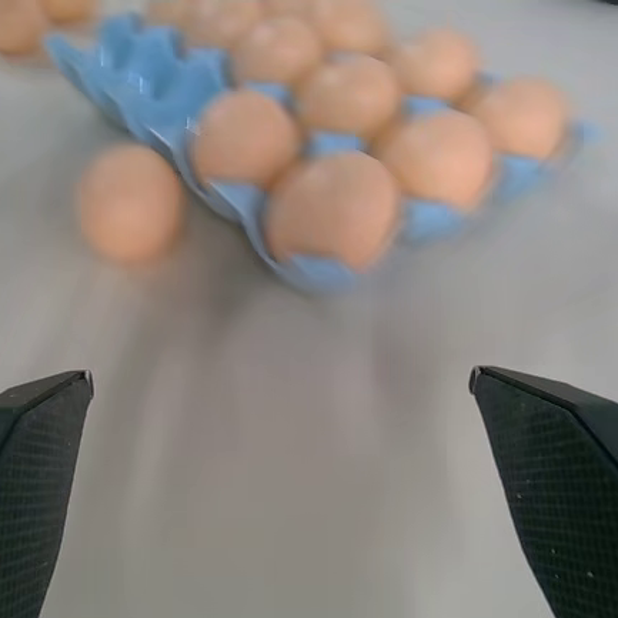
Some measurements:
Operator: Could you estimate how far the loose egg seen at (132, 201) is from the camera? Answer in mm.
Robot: roughly 200 mm
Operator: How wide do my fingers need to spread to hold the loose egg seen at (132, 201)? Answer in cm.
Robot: roughly 3.9 cm
